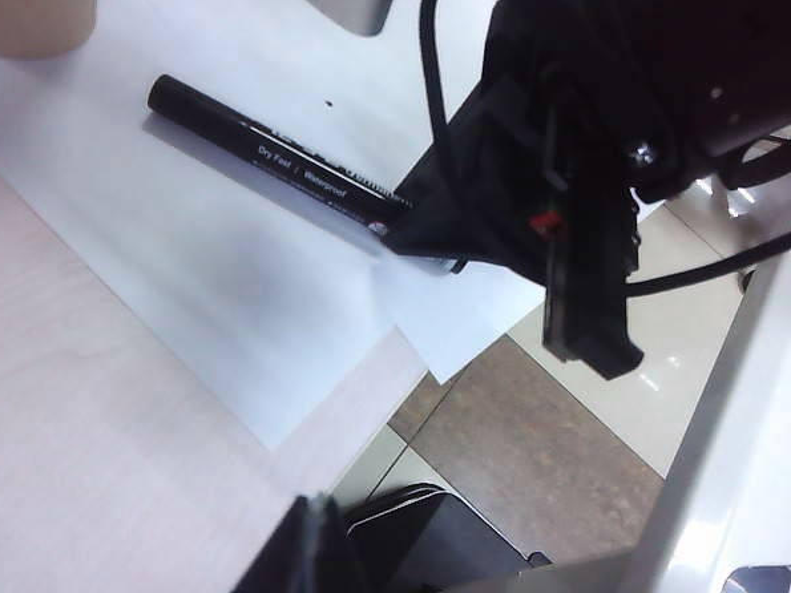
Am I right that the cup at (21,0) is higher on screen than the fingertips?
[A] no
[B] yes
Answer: [B] yes
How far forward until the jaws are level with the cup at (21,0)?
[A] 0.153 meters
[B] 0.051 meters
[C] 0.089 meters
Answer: [A] 0.153 meters
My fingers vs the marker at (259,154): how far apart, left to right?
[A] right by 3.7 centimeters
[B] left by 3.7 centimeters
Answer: [B] left by 3.7 centimeters
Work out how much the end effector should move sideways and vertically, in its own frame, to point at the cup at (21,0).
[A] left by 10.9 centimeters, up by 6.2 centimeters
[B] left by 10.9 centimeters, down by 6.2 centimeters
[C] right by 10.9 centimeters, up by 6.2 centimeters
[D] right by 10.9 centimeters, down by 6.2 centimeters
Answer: [A] left by 10.9 centimeters, up by 6.2 centimeters
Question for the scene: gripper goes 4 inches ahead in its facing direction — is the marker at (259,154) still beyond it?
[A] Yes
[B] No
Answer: [A] Yes
